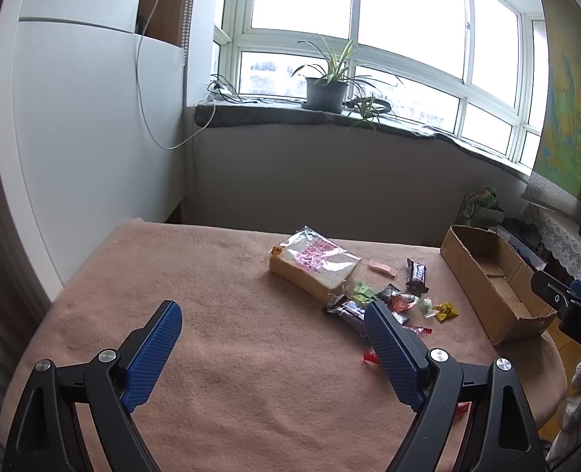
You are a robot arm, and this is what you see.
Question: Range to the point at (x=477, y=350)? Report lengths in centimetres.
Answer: 25.8

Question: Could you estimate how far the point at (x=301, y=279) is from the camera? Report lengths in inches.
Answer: 13.1

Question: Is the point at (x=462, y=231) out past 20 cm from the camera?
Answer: Yes

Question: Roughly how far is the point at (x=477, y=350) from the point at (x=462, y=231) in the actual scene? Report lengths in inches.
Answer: 10.4

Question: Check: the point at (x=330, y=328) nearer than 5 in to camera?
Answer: No

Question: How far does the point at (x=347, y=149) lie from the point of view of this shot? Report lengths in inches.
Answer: 30.9

